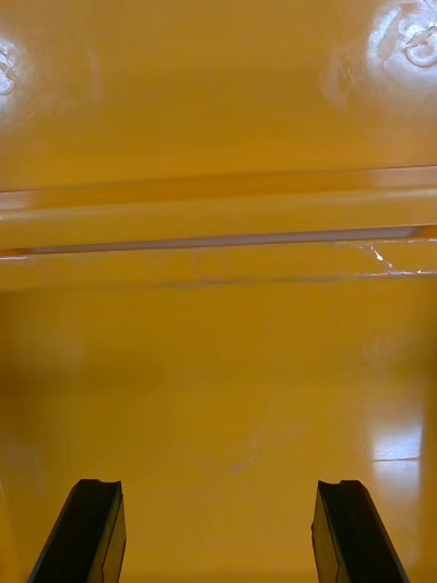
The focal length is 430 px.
For this image, determine the depth of the spot at pixel (125,168).
About 0.221 m.
Between the spot at pixel (146,32) and the spot at pixel (179,368), how much farther out is the latter?
About 0.054 m.
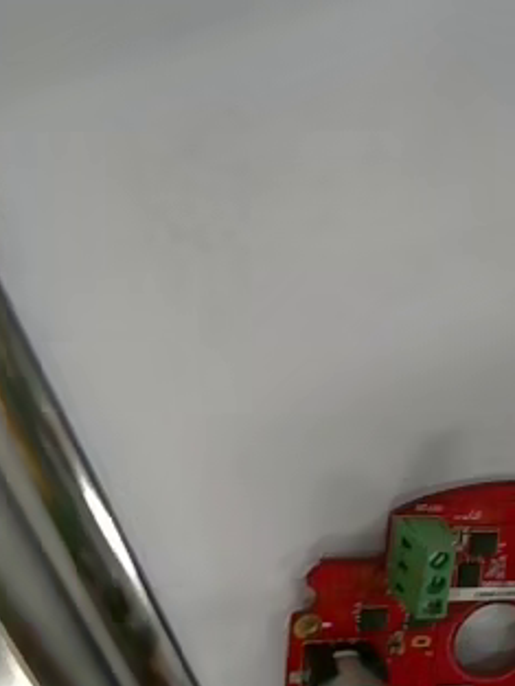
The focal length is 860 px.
For this image, determine the depth of the spot at pixel (290,104).
About 0.144 m.
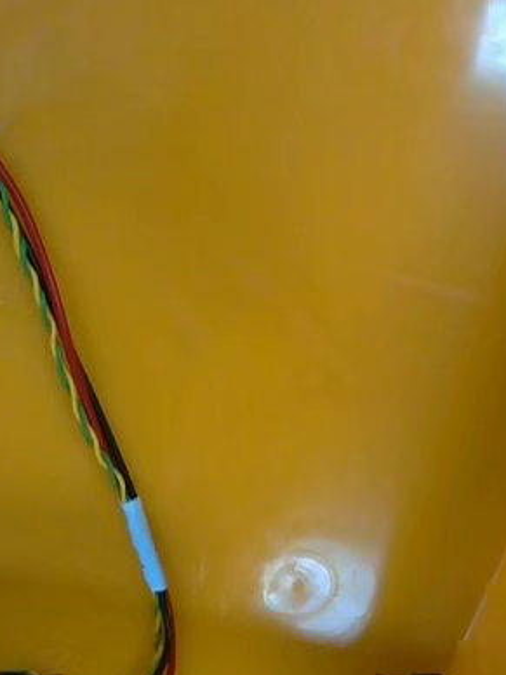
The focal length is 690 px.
For this image, determine the depth of the spot at pixel (204,80).
About 0.132 m.
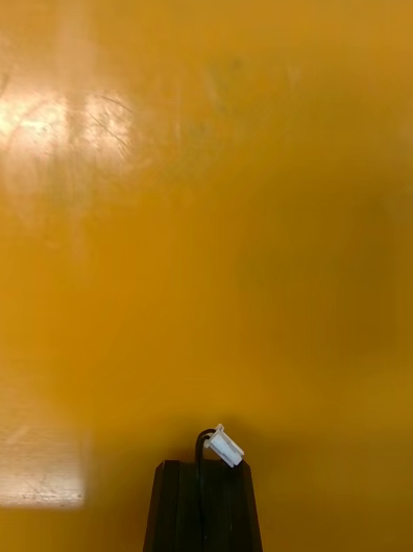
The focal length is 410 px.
For this image, determine the depth of the spot at pixel (78,276).
About 0.088 m.
